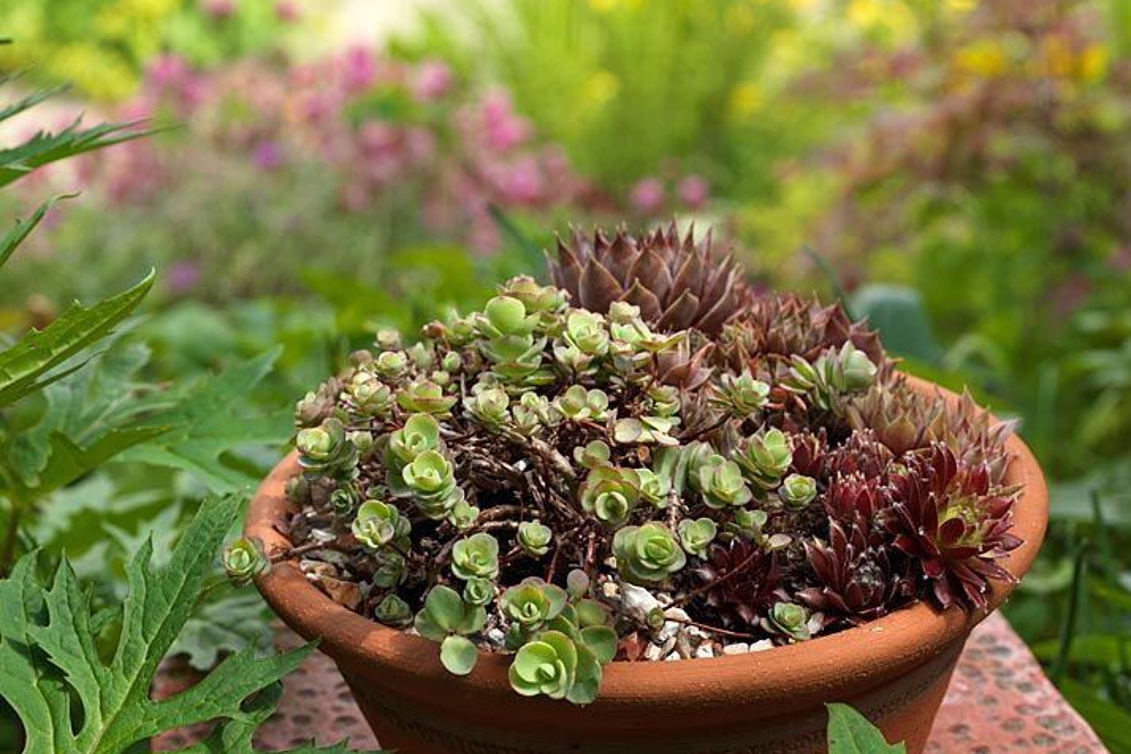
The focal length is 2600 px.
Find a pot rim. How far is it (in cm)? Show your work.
Pixel: (645, 681)
Endpoints: (290, 624), (1012, 586)
Apparent span = sqrt((1012 - 290)^2 + (624 - 586)^2) = 723 px
Real span ≈ 26.1 cm
Depth = focal length * real span / apparent span = 2600 * 26.1 / 723 = 93.9 cm
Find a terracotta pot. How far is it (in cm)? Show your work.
Pixel: (634, 715)
Endpoints: (368, 715), (938, 702)
Apparent span = sqrt((938 - 368)^2 + (715 - 702)^2) = 570 px
Real span ≈ 21.0 cm
Depth = focal length * real span / apparent span = 2600 * 21.0 / 570 = 95.8 cm
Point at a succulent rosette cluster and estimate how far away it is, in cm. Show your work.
Pixel: (640, 474)
Endpoints: (298, 474), (1001, 468)
Apparent span = sqrt((1001 - 298)^2 + (474 - 468)^2) = 703 px
Real span ≈ 26.2 cm
Depth = focal length * real span / apparent span = 2600 * 26.2 / 703 = 96.9 cm
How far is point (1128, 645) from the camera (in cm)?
133.2
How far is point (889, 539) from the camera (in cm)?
96.5
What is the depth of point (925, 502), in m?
0.945
